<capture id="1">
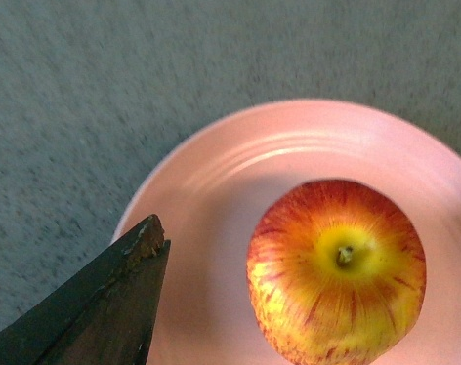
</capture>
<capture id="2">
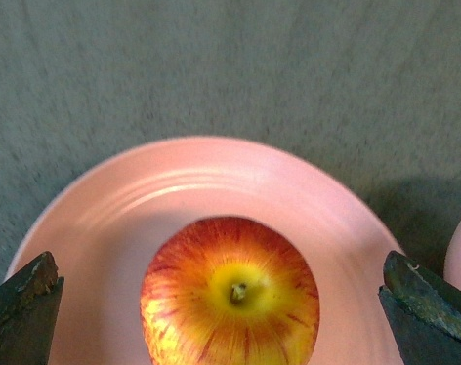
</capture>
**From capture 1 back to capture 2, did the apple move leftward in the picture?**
Yes.

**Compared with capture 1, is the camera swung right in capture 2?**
Yes.

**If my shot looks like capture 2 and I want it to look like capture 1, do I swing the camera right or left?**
Left.

